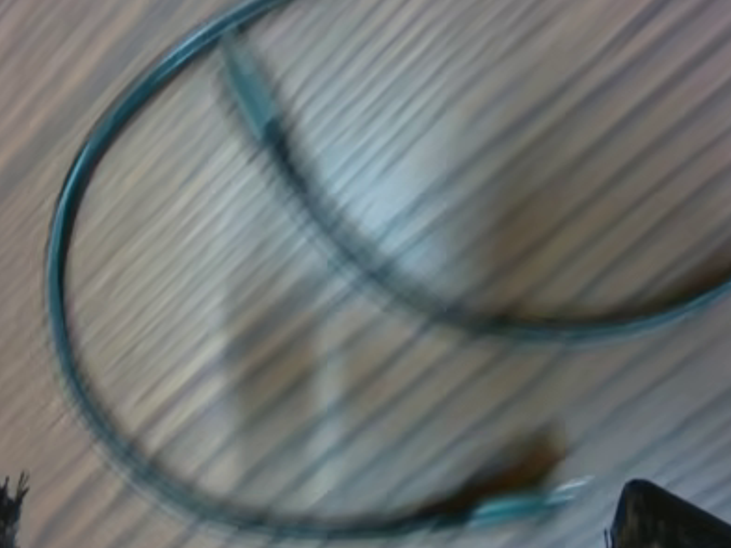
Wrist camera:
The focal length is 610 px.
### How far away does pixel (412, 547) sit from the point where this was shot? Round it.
~0.16 m

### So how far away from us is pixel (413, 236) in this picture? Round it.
~0.15 m

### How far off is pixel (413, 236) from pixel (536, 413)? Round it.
~0.05 m

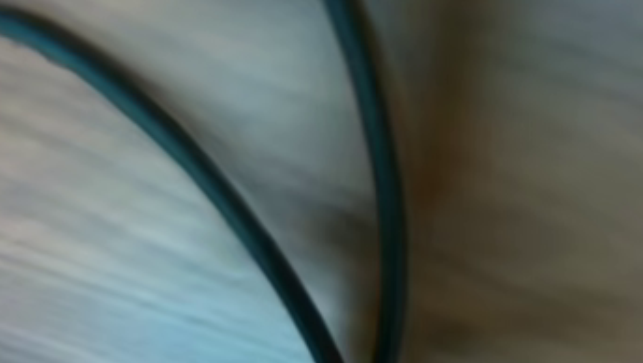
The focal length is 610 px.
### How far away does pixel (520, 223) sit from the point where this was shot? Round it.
~0.09 m

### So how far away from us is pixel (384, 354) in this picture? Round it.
~0.10 m

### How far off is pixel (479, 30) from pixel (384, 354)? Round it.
~0.05 m

